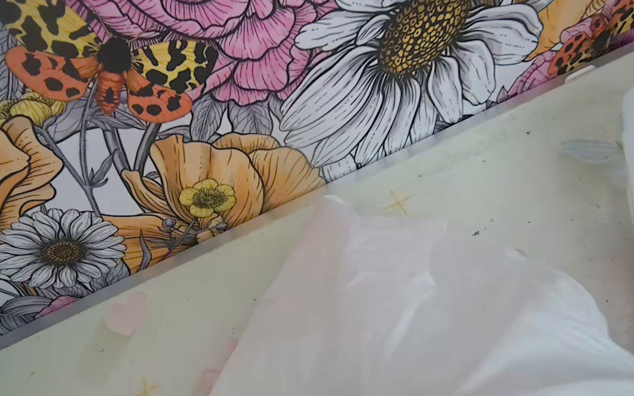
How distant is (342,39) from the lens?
0.399m

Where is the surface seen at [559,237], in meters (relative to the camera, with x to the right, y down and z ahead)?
(0.242, 0.038, 0.395)

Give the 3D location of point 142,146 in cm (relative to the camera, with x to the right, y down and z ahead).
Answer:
(-17.0, -4.5, 40.2)

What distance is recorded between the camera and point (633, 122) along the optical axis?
1.115ft

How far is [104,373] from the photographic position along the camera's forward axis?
42.0cm

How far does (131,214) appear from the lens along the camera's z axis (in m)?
0.453

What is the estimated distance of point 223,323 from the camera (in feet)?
1.393

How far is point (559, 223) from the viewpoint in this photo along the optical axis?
404 mm

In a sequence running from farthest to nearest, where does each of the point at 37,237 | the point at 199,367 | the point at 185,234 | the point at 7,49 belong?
the point at 185,234 → the point at 37,237 → the point at 199,367 → the point at 7,49

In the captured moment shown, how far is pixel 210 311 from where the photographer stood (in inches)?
17.17

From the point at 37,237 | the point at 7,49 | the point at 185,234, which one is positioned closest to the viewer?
the point at 7,49

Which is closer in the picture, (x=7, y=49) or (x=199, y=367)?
(x=7, y=49)

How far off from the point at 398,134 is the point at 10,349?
52.3 centimetres

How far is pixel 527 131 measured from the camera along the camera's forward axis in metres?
0.481

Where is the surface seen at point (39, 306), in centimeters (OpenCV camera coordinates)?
(-34.5, 12.8, 49.6)

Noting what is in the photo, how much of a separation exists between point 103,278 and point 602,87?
0.652 metres

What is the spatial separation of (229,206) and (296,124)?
0.130 meters

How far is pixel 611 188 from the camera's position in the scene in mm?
408

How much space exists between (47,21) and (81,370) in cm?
32.4

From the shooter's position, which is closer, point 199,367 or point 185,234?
point 199,367

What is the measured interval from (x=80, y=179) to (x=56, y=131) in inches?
2.13

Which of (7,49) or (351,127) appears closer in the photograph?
(7,49)

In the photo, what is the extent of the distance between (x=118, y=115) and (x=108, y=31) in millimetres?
71
